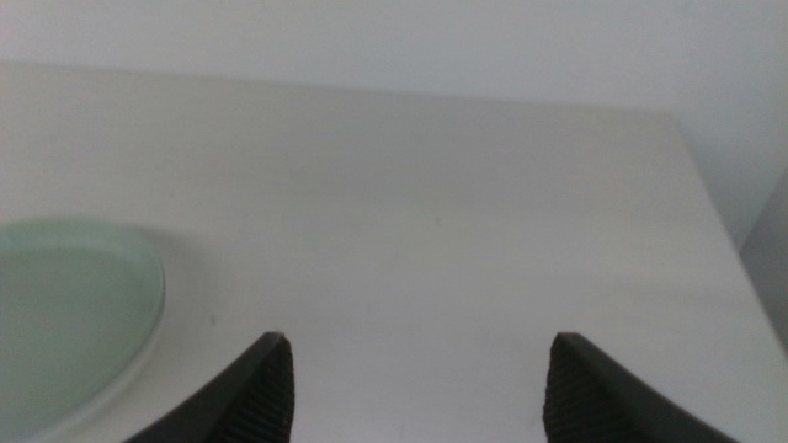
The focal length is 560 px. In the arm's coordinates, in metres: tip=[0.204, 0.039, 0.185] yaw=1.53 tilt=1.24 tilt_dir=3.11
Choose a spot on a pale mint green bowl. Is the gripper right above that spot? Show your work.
Pale mint green bowl: pixel (68, 313)
Where the gripper would land: below the image
Gap right in the image ≈ -0.222 m
Gap up in the image ≈ 0.172 m
Image right, in the arm's axes = (cos(yaw), sin(yaw)) = (cos(1.53), sin(1.53)) = (0.041, 0.999)
Image up, in the arm's axes = (-sin(yaw), cos(yaw)) = (-0.999, 0.041)
Move = gap right * image right + gap up * image up = -0.222 * (0.041, 0.999) + 0.172 * (-0.999, 0.041) = (-0.181, -0.215) m
New position = tip + move = (0.204, 0.039) + (-0.181, -0.215) = (0.023, -0.176) m
Distance to move = sqrt((-0.181)^2 + (-0.215)^2) = 0.281 m
Lined up (within 0.02 m)? 0.281 >= 0.02, so no
